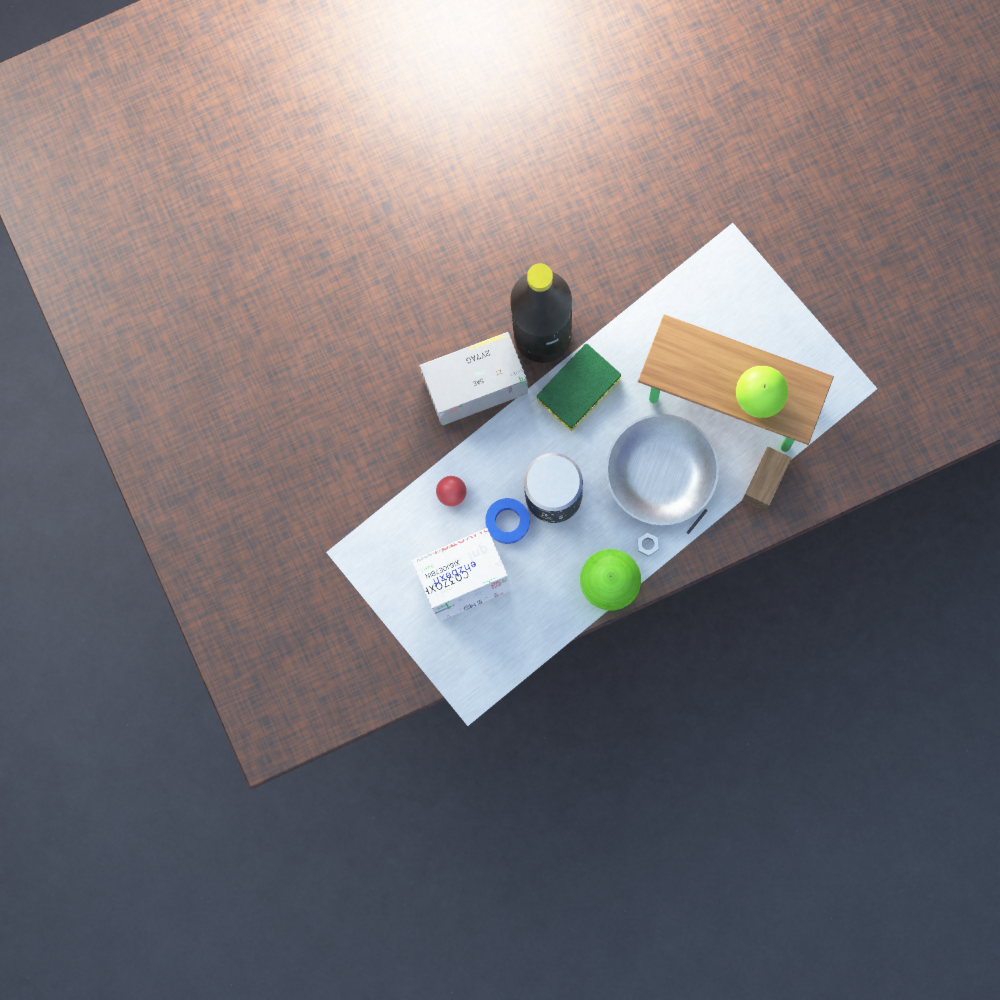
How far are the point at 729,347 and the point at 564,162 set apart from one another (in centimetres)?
36.6

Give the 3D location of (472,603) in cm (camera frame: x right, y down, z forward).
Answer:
(-3.5, 13.2, 277.4)

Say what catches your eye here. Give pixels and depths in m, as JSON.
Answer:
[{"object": "can", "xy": [553, 487], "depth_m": 2.723}, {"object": "block", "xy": [766, 479], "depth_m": 2.775}]

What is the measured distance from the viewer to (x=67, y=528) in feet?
12.47

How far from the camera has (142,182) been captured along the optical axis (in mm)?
2916

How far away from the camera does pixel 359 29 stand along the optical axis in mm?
2940

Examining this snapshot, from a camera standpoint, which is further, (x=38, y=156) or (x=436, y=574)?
(x=38, y=156)

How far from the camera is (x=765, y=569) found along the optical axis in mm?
3753

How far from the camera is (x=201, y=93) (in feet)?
9.62

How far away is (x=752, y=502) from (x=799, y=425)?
0.14 m

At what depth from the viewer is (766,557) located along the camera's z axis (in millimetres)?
3756

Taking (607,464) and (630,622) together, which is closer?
(607,464)

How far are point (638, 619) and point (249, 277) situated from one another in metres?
1.14

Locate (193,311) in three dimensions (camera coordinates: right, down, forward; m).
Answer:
(-0.406, -0.250, 2.886)

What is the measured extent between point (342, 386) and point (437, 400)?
0.524 ft

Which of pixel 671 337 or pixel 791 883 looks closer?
pixel 671 337

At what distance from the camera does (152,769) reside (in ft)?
12.24

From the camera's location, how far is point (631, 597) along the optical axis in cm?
275.7
